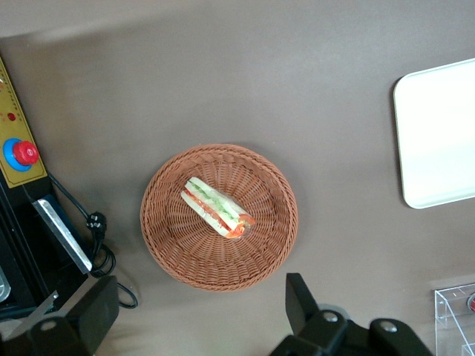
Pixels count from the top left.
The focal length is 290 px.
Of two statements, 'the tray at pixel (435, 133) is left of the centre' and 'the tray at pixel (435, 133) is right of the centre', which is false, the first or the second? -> The first.
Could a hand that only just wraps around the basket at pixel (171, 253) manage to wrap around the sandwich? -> Yes.
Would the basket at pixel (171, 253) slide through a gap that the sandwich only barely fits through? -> No.
